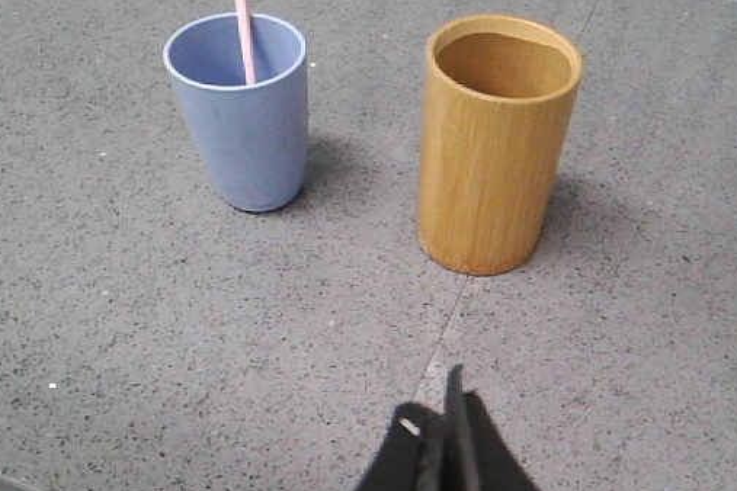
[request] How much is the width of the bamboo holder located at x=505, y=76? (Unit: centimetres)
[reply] 7.3 centimetres
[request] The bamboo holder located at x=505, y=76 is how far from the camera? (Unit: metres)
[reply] 0.416 metres
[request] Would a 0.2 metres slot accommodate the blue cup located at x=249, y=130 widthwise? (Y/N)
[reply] Y
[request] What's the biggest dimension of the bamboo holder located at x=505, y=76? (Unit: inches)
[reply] 5.9 inches
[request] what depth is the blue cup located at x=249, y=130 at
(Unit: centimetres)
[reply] 40.4 centimetres
